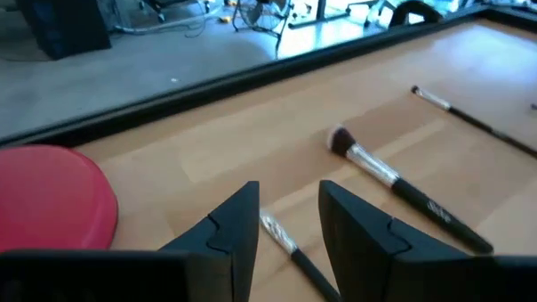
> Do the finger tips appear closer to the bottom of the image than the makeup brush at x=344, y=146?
Yes.
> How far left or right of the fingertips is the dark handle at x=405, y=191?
Right 10.7 centimeters.
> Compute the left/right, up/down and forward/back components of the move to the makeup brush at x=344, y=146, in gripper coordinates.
Right 7.0 centimeters, down 3.5 centimeters, forward 14.7 centimeters.
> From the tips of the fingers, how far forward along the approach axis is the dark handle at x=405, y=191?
10.2 centimeters.
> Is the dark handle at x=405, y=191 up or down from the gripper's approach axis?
Down.
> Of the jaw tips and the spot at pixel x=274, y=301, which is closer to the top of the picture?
The jaw tips.
